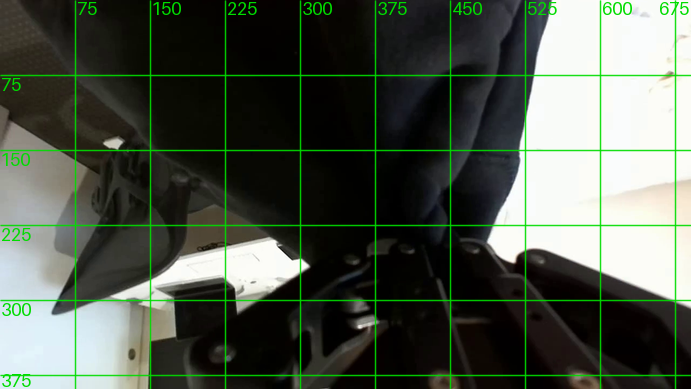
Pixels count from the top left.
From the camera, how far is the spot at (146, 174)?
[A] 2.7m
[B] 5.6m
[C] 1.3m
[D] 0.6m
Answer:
C
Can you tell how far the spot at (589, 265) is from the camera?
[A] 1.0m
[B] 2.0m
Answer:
B
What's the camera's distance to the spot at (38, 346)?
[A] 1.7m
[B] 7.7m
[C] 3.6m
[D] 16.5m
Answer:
A
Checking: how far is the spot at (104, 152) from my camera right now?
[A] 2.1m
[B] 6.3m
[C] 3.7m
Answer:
A
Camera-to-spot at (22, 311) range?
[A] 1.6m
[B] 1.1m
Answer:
A
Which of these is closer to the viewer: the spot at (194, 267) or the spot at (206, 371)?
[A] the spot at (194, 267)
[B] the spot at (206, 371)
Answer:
B
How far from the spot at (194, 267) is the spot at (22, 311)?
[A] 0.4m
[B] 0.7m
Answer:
B
